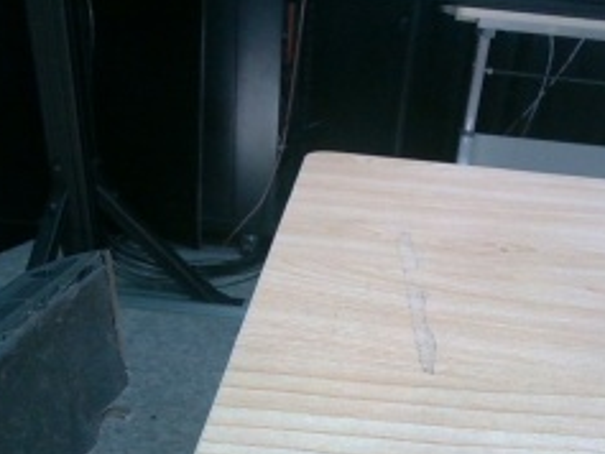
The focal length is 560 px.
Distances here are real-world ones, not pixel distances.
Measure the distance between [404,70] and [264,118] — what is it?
1.746 ft

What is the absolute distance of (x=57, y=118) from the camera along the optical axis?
48.68 inches

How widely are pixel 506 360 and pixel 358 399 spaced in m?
0.08

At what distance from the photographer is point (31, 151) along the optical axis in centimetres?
143.8

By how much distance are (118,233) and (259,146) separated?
0.43m

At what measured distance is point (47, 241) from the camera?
1214 millimetres

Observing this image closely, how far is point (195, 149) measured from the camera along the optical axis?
4.709 ft

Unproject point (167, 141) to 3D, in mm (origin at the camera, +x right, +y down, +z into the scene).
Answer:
(-337, -213, 1433)

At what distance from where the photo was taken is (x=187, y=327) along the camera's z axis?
1.35 m

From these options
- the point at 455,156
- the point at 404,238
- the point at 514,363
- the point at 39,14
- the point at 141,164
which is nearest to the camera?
the point at 514,363

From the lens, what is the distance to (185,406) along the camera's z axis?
1.11 metres

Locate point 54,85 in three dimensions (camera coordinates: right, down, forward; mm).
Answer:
(-518, -296, 1215)

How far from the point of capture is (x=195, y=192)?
1.48 meters

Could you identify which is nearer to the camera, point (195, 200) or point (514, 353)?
point (514, 353)

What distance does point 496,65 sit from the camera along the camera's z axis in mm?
1795

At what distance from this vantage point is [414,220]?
0.42m

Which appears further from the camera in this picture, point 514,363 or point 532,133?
point 532,133

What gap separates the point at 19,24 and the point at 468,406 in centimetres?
140.8

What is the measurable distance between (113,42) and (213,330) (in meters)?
0.72

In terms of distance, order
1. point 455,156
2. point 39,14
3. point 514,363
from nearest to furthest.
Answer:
point 514,363
point 39,14
point 455,156

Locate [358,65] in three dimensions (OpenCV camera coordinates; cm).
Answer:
(18.0, -50.8, 176.3)

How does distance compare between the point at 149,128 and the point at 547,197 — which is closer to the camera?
the point at 547,197

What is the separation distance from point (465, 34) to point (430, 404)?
5.516 ft
